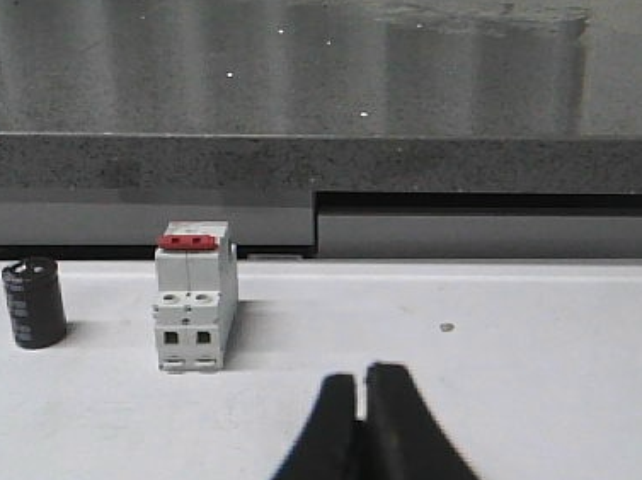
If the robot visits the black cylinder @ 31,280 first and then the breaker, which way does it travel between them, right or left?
right

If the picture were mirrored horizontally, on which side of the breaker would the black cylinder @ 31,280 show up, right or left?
right

